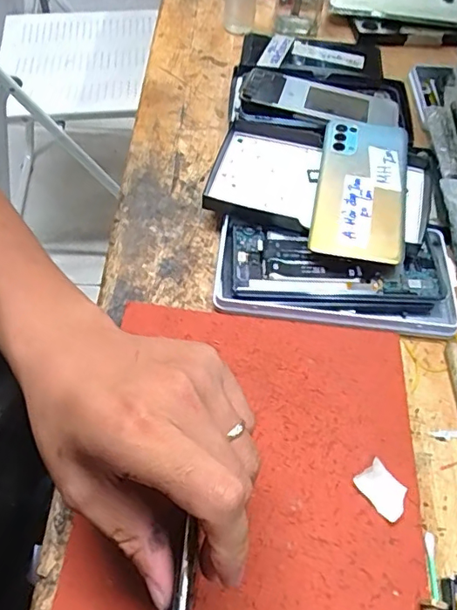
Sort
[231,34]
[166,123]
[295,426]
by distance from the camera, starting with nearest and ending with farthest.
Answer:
[295,426] → [166,123] → [231,34]

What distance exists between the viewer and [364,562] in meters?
0.304

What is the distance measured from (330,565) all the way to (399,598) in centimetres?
3.9

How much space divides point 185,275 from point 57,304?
5.61 inches

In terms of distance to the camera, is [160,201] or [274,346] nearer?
[274,346]

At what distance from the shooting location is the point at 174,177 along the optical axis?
46.9cm

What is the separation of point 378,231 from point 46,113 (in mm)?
721

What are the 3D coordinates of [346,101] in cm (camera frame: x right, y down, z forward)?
(12.0, -20.7, 53.6)

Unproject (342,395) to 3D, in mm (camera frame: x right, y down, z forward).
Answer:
(77, 61, 361)

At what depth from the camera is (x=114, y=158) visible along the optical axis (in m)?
1.381

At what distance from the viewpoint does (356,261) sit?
1.304 feet

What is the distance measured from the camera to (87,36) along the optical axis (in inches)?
40.65

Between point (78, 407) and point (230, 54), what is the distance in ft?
1.565

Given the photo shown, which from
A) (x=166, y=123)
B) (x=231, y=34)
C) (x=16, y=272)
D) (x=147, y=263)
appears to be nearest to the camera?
(x=16, y=272)

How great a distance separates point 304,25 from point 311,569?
561 mm

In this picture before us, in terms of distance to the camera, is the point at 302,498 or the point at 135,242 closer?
the point at 302,498

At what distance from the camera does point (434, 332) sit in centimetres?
38.9

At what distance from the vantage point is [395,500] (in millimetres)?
319

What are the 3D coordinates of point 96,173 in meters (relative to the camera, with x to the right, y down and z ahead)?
(-0.264, -0.263, 1.035)

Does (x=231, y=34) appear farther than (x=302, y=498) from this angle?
Yes

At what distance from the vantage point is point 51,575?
0.293 m

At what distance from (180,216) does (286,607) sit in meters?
0.293

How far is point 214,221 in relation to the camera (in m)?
0.444
